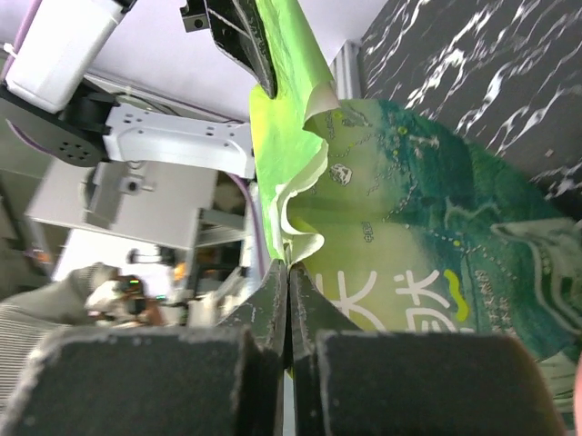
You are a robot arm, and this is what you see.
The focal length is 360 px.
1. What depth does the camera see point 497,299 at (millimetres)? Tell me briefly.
About 165 mm.
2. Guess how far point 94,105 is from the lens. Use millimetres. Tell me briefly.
Depth: 447 mm.
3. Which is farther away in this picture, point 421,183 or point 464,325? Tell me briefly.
Probably point 421,183.
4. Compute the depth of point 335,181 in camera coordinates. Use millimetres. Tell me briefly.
It's roughly 202 mm from the lens.
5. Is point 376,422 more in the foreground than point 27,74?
yes
